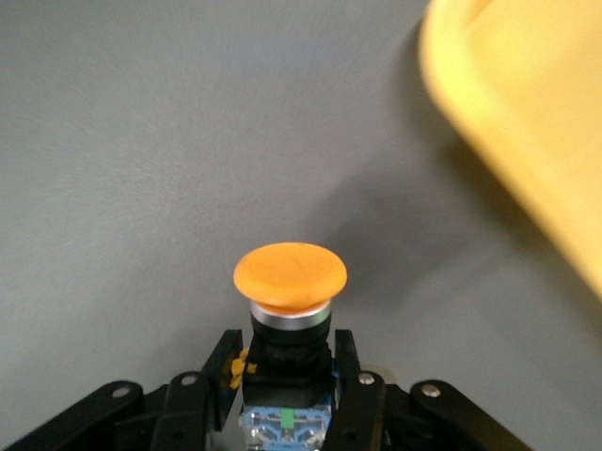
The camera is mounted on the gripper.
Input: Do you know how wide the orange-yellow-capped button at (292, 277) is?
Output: It measures about 40 mm.
